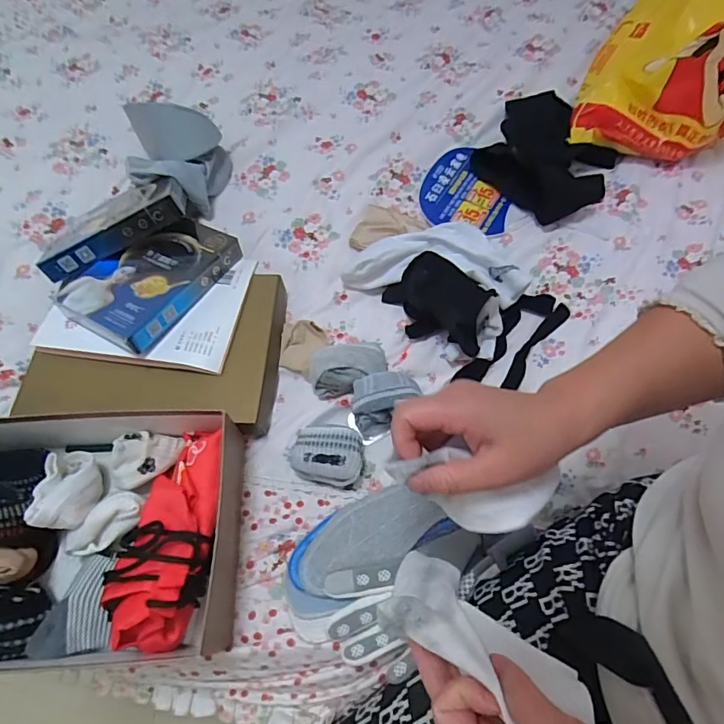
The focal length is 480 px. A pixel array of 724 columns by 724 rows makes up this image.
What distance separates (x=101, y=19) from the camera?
98.1cm

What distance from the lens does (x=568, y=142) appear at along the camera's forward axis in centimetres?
70.6

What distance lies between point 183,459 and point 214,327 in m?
0.16

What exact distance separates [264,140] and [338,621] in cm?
68.5

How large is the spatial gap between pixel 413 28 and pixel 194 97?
16.82 inches

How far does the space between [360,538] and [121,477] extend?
10.51 inches

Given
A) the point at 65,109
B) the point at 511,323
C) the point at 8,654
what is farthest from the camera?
the point at 65,109

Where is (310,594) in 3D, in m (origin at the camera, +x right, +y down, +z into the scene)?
(-0.051, 0.232, 0.479)

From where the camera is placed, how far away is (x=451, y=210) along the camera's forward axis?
69.7 cm

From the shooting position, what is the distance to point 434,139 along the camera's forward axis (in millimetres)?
765

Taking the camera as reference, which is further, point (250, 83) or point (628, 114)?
point (250, 83)

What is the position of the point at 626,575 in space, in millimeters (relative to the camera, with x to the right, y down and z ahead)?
(200, 162, 362)

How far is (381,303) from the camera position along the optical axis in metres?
0.65

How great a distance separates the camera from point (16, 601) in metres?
0.46

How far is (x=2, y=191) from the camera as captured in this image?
2.426ft

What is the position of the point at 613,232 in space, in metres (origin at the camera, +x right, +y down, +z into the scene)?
(0.352, -0.180, 0.670)

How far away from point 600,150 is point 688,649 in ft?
2.19

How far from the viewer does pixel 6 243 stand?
68.0 cm

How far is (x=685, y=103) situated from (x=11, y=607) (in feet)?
3.30

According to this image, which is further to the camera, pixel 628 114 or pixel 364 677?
pixel 628 114

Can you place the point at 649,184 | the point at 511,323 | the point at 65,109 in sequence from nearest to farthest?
the point at 511,323, the point at 649,184, the point at 65,109

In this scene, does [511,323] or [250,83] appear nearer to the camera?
[511,323]

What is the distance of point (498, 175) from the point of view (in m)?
0.71
